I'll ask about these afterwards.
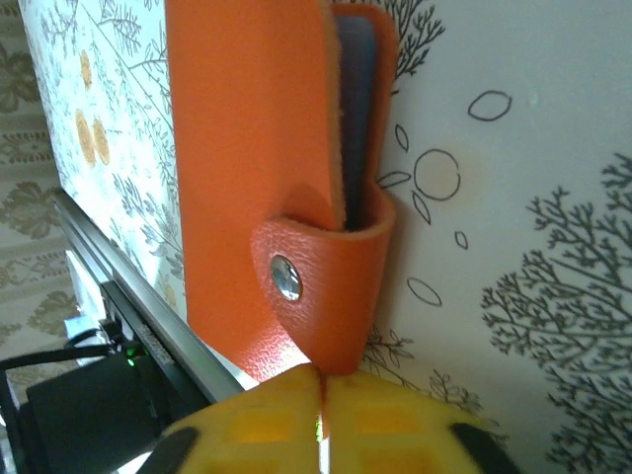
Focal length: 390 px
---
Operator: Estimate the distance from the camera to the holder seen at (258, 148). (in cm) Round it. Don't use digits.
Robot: Eight centimetres.
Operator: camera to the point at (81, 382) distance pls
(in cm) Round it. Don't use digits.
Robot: Twenty-one centimetres.
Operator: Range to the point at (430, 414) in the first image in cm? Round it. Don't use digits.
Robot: Seven centimetres.
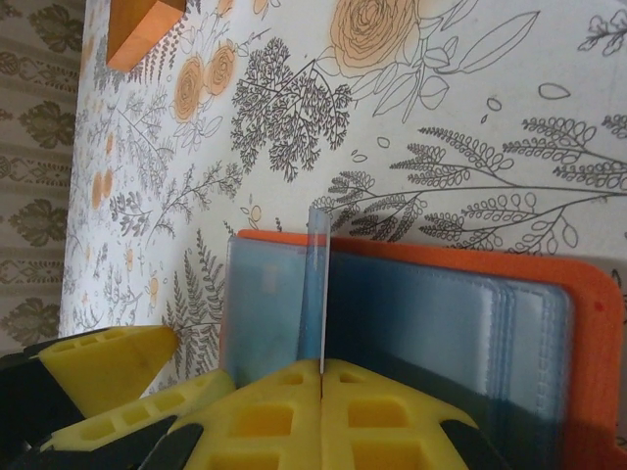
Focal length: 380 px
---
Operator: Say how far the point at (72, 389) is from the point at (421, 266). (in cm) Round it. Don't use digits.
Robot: Nineteen centimetres.
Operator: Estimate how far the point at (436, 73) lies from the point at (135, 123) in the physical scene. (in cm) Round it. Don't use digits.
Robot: Twenty-seven centimetres.
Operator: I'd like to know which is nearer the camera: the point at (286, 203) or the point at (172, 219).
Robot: The point at (286, 203).
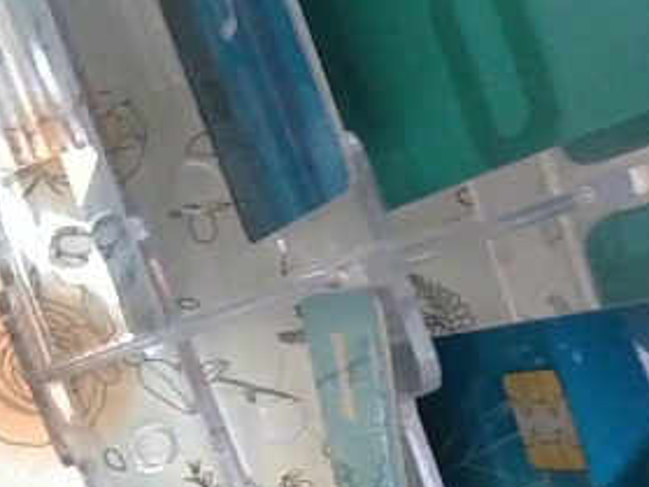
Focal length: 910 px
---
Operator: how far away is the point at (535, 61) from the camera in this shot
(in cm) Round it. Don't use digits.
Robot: Eight centimetres.
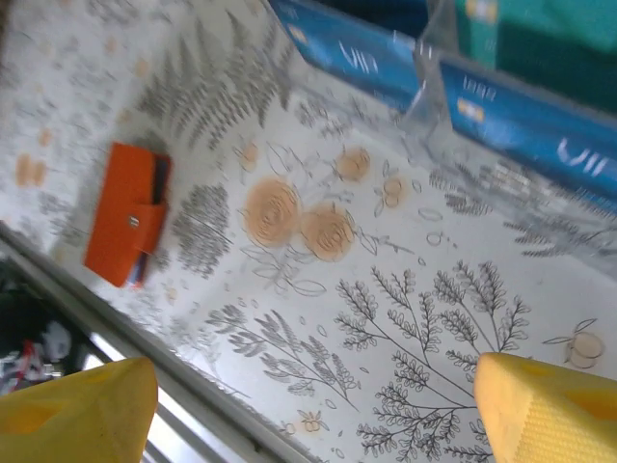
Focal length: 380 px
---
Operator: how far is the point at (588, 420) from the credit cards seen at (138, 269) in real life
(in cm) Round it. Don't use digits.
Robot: Twenty-eight centimetres.
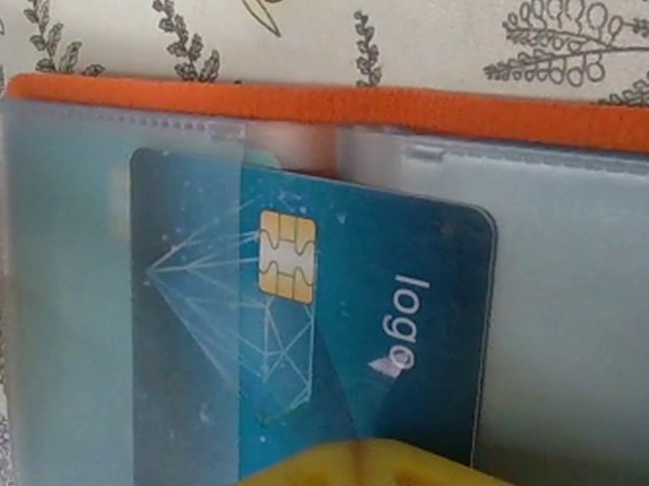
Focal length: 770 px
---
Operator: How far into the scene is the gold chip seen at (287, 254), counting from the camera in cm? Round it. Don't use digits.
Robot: Ten centimetres.
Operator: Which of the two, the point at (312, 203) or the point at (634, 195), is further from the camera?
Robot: The point at (312, 203).
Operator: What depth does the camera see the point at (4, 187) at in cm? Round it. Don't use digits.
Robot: Fifteen centimetres.
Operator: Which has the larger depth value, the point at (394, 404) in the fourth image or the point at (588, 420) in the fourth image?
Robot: The point at (394, 404) in the fourth image.
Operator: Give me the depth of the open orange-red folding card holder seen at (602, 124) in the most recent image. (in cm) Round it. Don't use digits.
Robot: Eight centimetres.
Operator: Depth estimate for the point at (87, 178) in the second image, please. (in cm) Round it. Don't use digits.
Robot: Forty-two centimetres.
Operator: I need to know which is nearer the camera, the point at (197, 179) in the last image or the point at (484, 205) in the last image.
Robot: The point at (484, 205) in the last image.
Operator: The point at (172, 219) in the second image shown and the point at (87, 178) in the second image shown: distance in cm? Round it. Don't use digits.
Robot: Twenty-five centimetres.
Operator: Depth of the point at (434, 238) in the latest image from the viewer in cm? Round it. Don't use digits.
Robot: Nine centimetres.
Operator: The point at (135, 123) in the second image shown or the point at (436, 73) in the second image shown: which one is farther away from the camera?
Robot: The point at (135, 123) in the second image shown.
